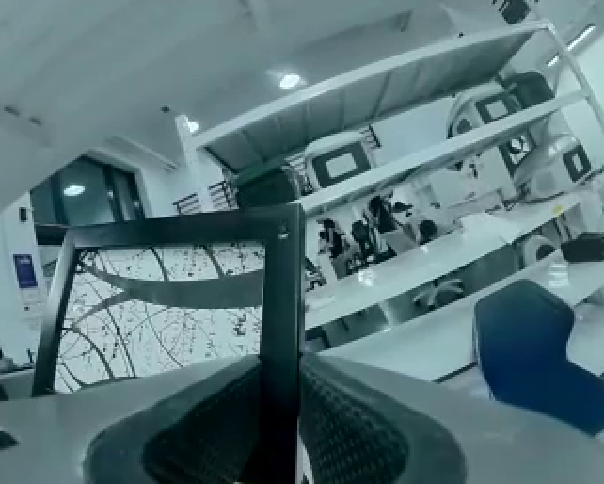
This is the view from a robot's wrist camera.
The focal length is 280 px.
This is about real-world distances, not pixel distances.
range pixel (533, 194) to pixel (362, 80): 1.07 m
pixel (44, 189) distance to camera: 3.84 m
farther one between pixel (273, 70) and pixel (533, 194): Pixel (273, 70)
pixel (362, 80) distance to camera: 1.08 m
Euclidean pixel (85, 25)–pixel (44, 189): 4.29 m
camera-to-pixel (448, 23) distance: 5.24 m
measured depth of pixel (85, 25): 1.12 m
measured depth of pixel (450, 8): 1.61 m
